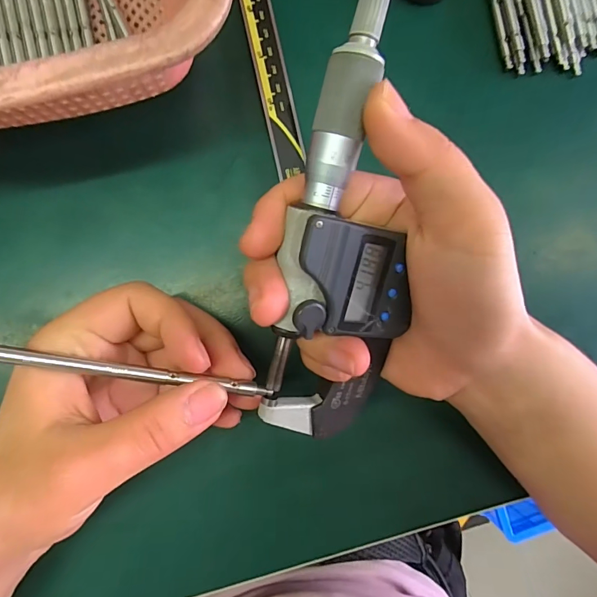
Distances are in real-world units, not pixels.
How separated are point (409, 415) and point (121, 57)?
0.208m

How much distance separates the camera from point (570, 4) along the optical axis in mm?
220

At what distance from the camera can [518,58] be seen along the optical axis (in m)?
0.223

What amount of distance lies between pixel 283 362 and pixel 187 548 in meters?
0.127

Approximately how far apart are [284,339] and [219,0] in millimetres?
125

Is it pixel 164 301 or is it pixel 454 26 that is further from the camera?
pixel 454 26

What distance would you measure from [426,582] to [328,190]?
0.329m

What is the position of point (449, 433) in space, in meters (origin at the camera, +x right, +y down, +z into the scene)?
(0.080, 0.072, 0.220)

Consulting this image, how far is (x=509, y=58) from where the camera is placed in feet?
0.739

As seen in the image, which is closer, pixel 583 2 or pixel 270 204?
pixel 270 204

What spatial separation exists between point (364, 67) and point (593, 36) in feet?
0.607

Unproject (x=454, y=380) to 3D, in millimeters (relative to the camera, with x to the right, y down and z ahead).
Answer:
(61, 32, 160)

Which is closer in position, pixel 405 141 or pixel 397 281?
pixel 405 141

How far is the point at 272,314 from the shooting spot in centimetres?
13.9

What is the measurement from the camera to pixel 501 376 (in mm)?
151

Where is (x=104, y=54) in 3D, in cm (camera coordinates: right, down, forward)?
(-6.7, -8.4, 13.8)

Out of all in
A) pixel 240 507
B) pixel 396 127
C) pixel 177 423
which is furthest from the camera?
pixel 240 507

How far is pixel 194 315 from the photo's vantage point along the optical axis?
17.0 cm

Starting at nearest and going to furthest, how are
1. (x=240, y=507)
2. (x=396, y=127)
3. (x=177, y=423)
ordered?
(x=396, y=127)
(x=177, y=423)
(x=240, y=507)

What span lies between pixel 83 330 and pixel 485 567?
1.328 m

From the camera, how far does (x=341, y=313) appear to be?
0.146 m

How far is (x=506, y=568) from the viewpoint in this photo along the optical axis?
3.521 feet

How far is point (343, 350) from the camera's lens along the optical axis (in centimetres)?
14.7
